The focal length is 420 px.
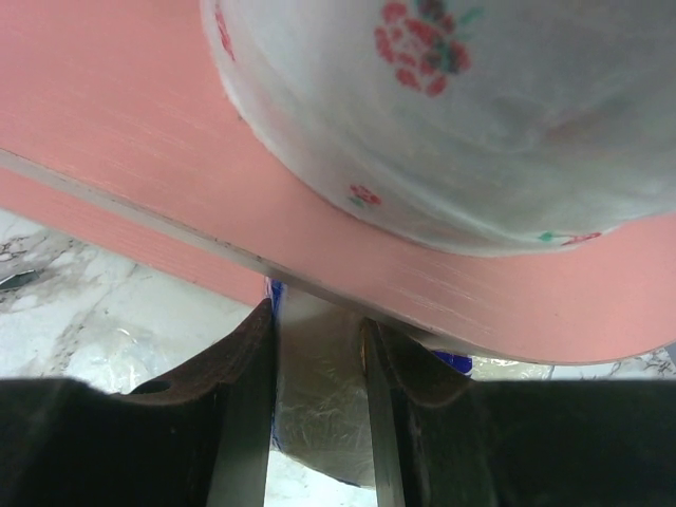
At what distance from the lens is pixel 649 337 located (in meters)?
0.099

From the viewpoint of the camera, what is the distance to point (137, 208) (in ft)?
0.246

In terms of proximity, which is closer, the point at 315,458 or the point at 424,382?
the point at 424,382

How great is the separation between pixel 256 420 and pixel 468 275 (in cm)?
6.2

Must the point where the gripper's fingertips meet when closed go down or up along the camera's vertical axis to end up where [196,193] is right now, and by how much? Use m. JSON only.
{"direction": "up", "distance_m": 0.031}

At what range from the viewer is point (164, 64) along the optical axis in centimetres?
7.7

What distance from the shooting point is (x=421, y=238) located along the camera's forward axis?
81 millimetres

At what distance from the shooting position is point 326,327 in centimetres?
13.0

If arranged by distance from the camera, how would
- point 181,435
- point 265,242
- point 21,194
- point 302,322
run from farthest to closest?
point 21,194 > point 302,322 > point 265,242 > point 181,435

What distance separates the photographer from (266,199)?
0.258 feet

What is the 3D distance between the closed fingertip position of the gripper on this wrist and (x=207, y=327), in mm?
134

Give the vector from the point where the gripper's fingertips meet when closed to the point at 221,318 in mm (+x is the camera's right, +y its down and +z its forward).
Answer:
(-69, 20, 110)

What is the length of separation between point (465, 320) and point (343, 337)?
0.051 meters

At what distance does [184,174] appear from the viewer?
7.6cm

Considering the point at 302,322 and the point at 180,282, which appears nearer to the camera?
the point at 302,322

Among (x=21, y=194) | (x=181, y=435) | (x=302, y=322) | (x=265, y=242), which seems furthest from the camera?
(x=21, y=194)

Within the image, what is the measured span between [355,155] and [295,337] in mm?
75

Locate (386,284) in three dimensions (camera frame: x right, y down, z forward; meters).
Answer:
(0.009, 0.006, 0.084)

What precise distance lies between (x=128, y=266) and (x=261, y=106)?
21.2cm

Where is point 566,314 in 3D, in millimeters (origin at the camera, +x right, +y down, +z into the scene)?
(52, 13, 94)

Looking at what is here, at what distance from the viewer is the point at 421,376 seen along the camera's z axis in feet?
0.263

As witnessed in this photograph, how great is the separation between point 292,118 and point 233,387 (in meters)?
0.052

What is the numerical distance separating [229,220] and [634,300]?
3.80 inches

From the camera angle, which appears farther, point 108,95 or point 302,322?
point 302,322

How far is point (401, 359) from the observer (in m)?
0.090

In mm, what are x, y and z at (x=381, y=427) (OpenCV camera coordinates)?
(10, 42, 102)

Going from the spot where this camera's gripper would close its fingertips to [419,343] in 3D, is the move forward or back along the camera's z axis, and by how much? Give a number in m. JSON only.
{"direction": "back", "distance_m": 0.048}
